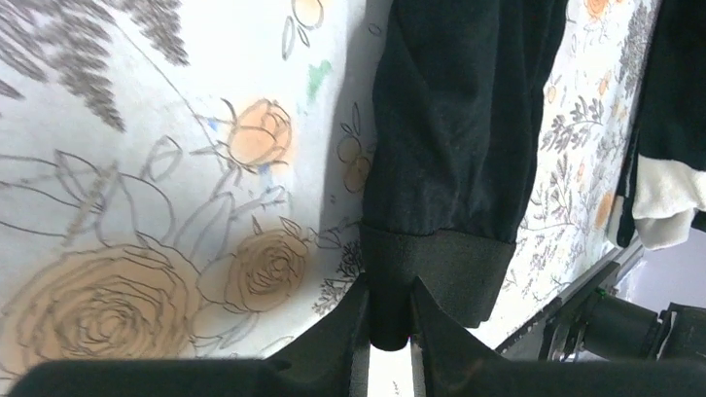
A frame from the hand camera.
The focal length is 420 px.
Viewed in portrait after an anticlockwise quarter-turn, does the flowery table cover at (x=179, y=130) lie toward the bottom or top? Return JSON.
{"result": "bottom"}

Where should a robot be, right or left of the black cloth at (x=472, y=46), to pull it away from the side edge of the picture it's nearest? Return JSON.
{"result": "left"}

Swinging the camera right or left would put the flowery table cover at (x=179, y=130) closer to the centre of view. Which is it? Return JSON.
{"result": "left"}

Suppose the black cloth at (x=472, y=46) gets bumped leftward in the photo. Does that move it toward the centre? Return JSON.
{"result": "yes"}

